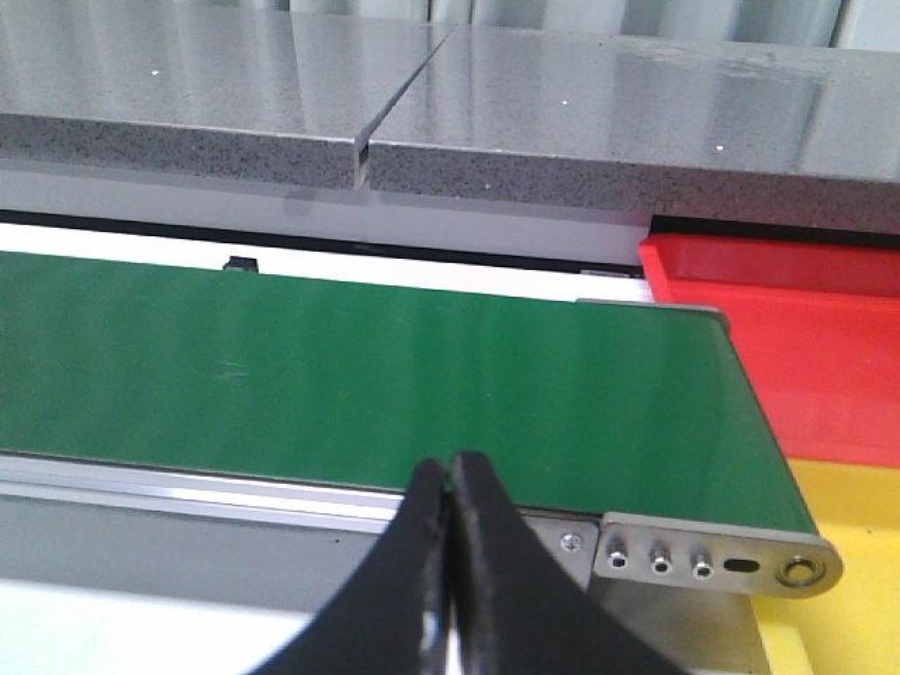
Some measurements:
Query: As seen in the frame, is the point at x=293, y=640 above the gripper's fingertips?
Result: No.
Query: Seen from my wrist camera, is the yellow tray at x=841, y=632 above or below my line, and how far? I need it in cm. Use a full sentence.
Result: Seen from the wrist camera, the yellow tray at x=841, y=632 sits off the gripper axis vertically, at 14.5 cm down.
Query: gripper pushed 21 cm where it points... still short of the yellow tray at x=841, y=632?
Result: no
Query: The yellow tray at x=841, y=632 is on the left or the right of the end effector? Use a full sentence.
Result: Compared with the jaws, the yellow tray at x=841, y=632 is off to the right.
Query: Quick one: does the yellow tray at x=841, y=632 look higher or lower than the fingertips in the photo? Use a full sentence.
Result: In the photo, the yellow tray at x=841, y=632 appears lower than the fingertips.
